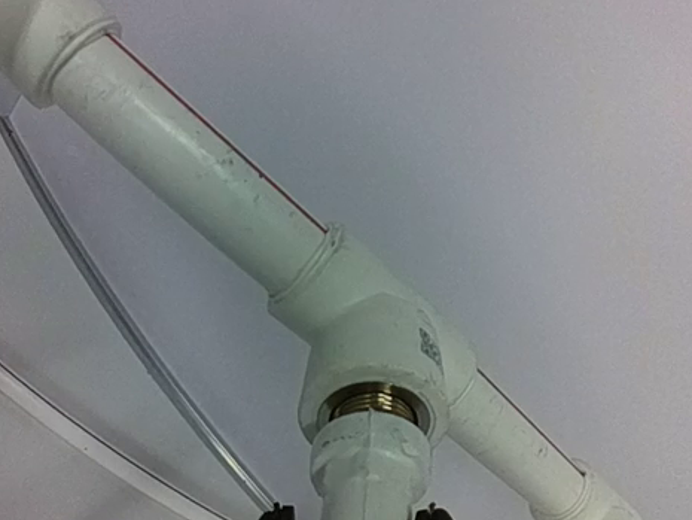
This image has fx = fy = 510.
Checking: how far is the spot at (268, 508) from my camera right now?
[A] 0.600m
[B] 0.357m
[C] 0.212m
A
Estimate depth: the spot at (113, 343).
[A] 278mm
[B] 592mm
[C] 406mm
B
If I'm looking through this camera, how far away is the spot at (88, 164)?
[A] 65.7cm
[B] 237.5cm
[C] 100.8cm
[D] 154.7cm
A
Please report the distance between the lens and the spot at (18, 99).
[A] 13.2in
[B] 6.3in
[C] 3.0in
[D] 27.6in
D
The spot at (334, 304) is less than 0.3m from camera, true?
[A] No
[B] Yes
B
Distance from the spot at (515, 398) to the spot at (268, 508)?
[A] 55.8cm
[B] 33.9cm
B
